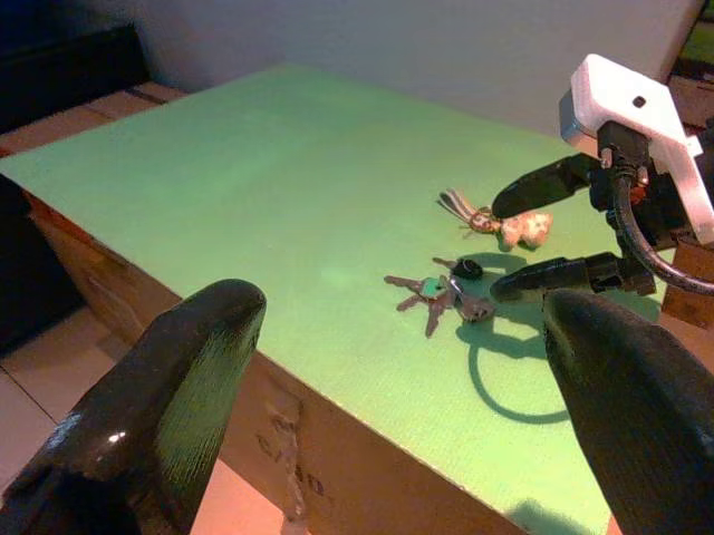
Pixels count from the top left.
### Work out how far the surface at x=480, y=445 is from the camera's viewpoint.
26.4 centimetres

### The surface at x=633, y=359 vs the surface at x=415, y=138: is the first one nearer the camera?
yes

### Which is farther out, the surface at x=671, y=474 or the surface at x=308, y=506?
the surface at x=308, y=506

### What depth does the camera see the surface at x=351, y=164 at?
48.7 centimetres

